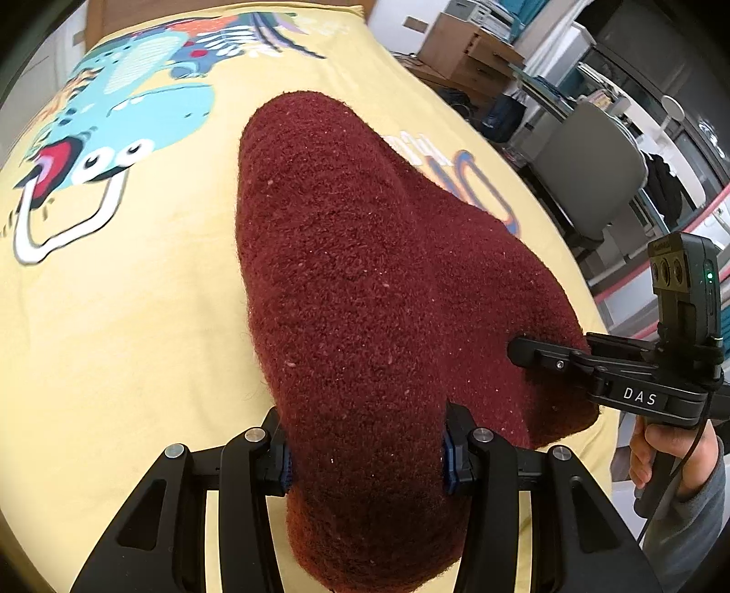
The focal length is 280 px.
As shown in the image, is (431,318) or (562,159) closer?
(431,318)

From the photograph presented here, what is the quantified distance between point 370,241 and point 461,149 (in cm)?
55.2

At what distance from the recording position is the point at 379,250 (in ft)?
0.30

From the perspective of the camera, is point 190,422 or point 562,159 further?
point 562,159

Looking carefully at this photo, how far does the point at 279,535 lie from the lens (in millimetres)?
150

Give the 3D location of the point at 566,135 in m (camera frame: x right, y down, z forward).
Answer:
(0.776, -0.671, 0.729)

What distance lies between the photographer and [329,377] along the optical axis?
7.6 cm

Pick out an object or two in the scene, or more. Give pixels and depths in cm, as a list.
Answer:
- smooth yellow cloth [137,342]: 17.5 cm

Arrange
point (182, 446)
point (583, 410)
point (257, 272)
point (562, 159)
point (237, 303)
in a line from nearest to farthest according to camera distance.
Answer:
1. point (182, 446)
2. point (257, 272)
3. point (583, 410)
4. point (237, 303)
5. point (562, 159)

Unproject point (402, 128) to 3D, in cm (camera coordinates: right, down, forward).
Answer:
(6.8, -34.1, 45.6)

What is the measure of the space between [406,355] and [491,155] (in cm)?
67.4

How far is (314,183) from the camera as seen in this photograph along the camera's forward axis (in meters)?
0.09

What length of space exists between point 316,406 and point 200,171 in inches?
12.76

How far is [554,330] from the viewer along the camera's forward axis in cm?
14.5

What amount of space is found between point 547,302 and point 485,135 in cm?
173.1

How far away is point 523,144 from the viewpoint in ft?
4.83

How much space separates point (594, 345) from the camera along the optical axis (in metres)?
0.15

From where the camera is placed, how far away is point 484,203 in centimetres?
41.6
